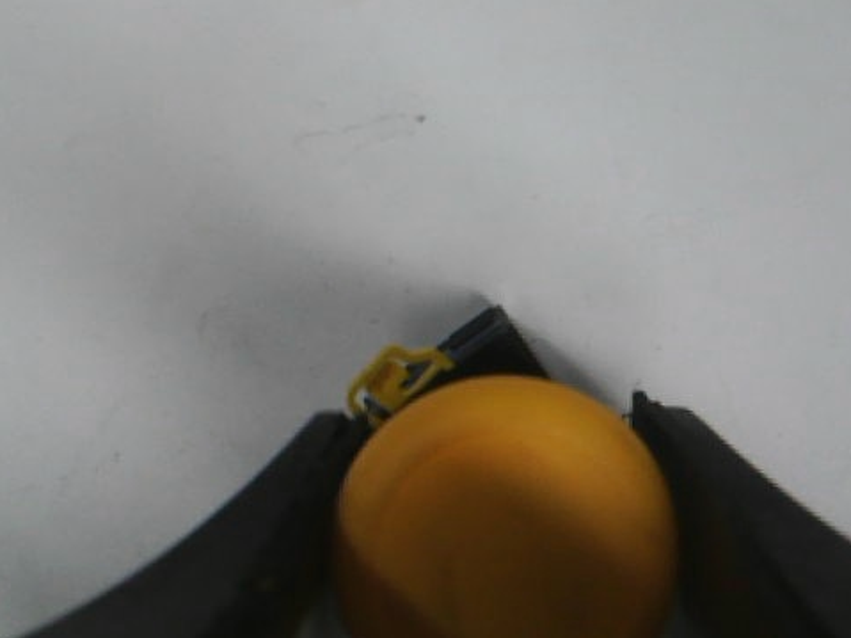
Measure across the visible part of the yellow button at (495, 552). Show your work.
True size ≈ 3.8 cm
Opposite edges: (334, 552), (676, 552)
Apparent size = 676 − 334 = 342 px
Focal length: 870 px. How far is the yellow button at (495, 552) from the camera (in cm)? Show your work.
Depth = focal length × true size / apparent size = 870 × 3.8 / 342 = 9.7 cm
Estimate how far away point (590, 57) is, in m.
0.17
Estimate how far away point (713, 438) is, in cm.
11.1
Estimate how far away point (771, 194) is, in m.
0.18
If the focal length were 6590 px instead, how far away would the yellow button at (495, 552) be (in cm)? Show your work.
Depth = focal length × true size / apparent size = 6590 × 3.8 / 342 = 73.2 cm
